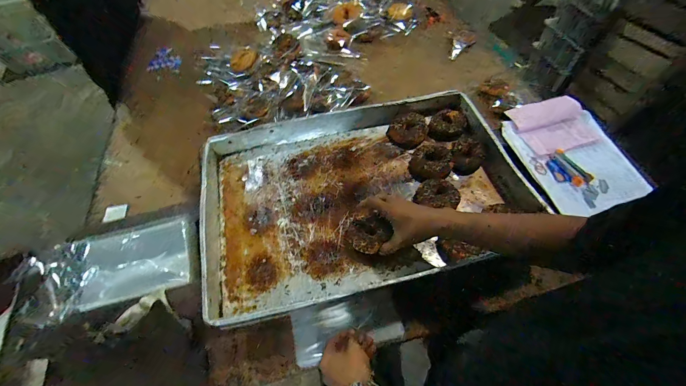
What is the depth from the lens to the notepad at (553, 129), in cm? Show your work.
Edges: (504, 112), (601, 137)
Physical size parallel to the image plane ≈ 23.6 cm
Size in pixels = √((601 − 504)² + (137 − 112)²) = 100 px
Focal length ≈ 300 px
Depth = focal length × physical size / size in pixels = 300 × 23.6 / 100 = 70.8 cm
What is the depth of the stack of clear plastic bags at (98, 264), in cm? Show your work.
Edges: (25, 301), (195, 252)
Physical size parallel to the image plane ≈ 33.0 cm
Size in pixels = √((195 − 25)² + (301 − 252)²) = 177 px
Depth = focal length × physical size / size in pixels = 300 × 33.0 / 177 = 55.9 cm
